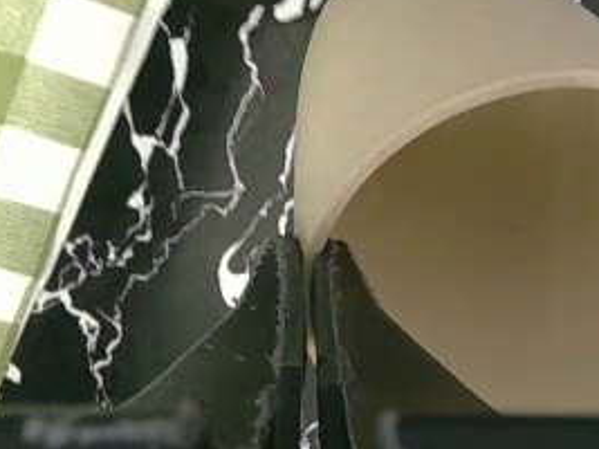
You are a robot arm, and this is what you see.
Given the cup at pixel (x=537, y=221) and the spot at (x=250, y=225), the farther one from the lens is the spot at (x=250, y=225).
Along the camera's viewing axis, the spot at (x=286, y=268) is 13 cm out.
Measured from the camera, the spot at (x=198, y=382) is 9 cm away.
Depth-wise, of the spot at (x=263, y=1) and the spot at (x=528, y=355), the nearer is the spot at (x=528, y=355).
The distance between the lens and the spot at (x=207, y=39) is 28 cm.
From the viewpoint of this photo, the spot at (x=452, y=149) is 22 cm away.
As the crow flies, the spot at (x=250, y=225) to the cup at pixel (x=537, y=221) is 13 cm.
